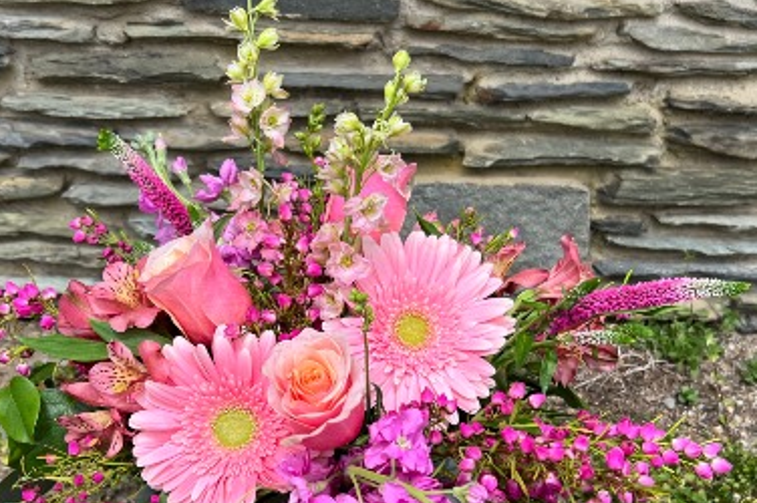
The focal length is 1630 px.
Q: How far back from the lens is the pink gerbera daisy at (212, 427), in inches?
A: approx. 33.8 inches
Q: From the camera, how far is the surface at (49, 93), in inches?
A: approx. 54.9 inches
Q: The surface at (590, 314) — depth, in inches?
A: approx. 35.8 inches
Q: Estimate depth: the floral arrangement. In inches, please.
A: approx. 32.4 inches
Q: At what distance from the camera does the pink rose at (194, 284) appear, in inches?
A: approx. 34.1 inches
